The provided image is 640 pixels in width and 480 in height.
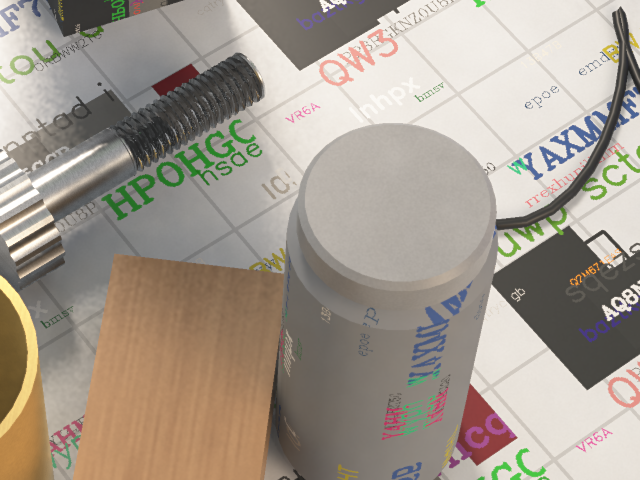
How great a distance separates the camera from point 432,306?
0.652 metres

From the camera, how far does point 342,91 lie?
0.847 metres

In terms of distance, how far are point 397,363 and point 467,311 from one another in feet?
0.089

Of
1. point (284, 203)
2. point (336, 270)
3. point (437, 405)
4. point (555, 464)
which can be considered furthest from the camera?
point (284, 203)

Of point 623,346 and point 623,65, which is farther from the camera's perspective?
point 623,65

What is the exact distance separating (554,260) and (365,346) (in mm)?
168

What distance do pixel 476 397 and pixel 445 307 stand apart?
134mm

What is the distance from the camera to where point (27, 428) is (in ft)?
2.185

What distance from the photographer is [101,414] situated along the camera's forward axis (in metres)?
0.727

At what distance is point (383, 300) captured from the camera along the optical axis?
0.643 metres

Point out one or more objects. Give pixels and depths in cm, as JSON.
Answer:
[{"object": "jar", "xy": [383, 304], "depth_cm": 64.5}]

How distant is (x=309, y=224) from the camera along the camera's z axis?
2.118 feet

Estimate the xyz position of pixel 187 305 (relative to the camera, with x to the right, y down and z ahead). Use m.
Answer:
(-0.044, 0.022, 0.750)

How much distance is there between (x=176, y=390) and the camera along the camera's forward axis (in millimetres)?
733

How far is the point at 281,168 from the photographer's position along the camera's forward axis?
32.57 inches

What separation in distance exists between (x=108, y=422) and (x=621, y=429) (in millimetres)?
180

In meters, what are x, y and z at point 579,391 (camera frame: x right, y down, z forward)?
(0.090, 0.053, 0.784)

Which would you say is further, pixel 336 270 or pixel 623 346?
pixel 623 346
